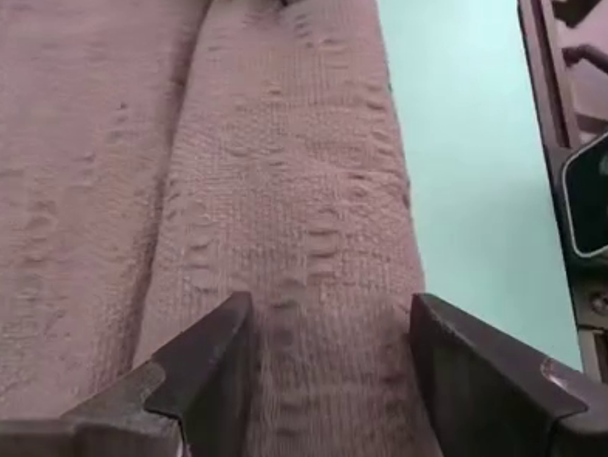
From where the camera stands, is the surface at <449, 332> or the surface at <160, 41> closer?
=> the surface at <449, 332>
How far off is the surface at <403, 330> from the surface at <440, 22>? Use cm.
=> 18.8 centimeters
In terms of distance to the camera, which is greater: the surface at <446, 335> or the surface at <403, 330>?
=> the surface at <403, 330>
Less than 10 centimeters between the lens and the surface at <440, 22>? Return a boolean.
=> false
How far back from the lens is the surface at <446, 45>? Use cm.
=> 23.8 centimeters
The surface at <418, 8> — depth? Use cm.
=> 24.8 centimeters
